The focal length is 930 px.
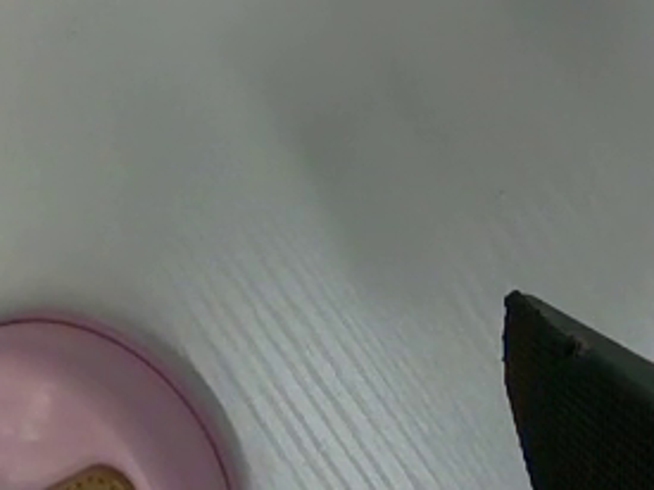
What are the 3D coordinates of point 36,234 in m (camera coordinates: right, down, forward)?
(-0.078, -0.003, 0.244)

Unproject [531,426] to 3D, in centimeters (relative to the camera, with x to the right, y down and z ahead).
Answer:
(3.0, 2.6, 14.1)

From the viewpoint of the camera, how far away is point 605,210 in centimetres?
20.6

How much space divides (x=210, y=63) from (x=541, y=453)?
129 millimetres

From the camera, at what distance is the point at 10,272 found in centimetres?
24.8

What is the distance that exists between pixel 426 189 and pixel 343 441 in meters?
0.065

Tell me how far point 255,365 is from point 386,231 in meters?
0.047

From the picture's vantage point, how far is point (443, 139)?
0.699ft

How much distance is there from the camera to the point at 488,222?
213 millimetres

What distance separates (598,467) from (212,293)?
13.4cm

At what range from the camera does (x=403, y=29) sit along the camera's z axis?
21.2cm

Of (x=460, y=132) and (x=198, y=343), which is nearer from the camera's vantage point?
(x=460, y=132)

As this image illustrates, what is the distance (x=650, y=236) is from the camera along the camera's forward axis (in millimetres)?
205

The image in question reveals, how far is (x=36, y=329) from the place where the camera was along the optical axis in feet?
0.777

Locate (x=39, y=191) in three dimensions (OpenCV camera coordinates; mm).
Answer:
(-77, -14, 242)

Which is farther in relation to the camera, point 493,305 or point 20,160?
point 20,160

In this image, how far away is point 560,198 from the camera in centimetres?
20.8

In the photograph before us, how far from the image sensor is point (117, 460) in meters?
0.221

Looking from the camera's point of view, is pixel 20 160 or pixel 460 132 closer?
pixel 460 132

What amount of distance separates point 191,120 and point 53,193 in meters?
0.044

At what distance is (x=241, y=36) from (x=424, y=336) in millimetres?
83
